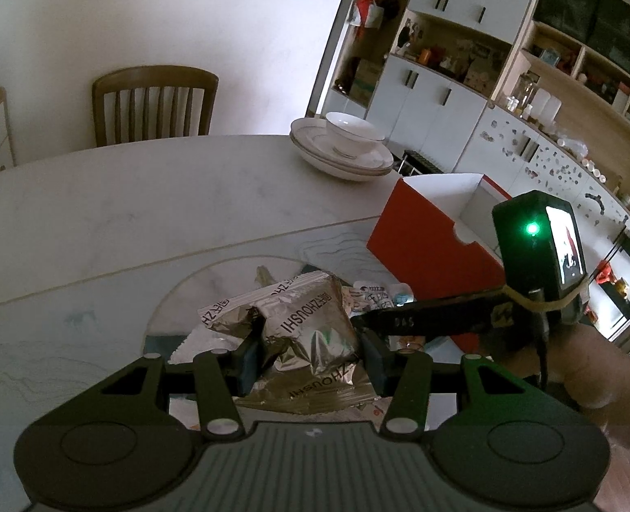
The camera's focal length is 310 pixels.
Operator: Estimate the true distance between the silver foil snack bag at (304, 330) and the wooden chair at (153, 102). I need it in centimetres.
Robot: Between the silver foil snack bag at (304, 330) and the wooden chair at (153, 102), the distance is 111.3 centimetres.
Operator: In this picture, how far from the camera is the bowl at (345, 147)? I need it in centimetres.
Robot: From the viewpoint of this photo, the bowl at (345, 147) is 51.4 centimetres away.
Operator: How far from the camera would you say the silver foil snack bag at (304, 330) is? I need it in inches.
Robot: From the lens, the silver foil snack bag at (304, 330) is about 5.2 inches away.
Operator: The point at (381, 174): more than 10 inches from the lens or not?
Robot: yes
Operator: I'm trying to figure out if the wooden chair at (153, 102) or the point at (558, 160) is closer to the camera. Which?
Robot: Checking the wooden chair at (153, 102) against the point at (558, 160), the one with less depth is the wooden chair at (153, 102).
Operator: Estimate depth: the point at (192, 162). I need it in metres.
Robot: The point at (192, 162) appears at a camera distance of 0.440 metres.
